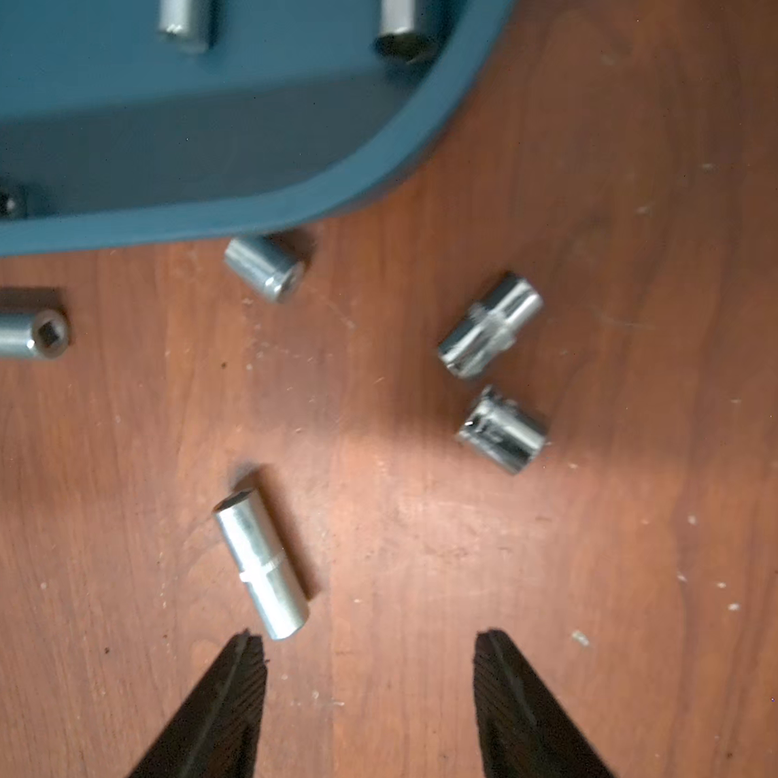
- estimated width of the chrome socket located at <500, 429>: 1.5 centimetres
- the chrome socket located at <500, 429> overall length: 2.2 centimetres
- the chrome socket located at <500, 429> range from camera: 12.8 centimetres
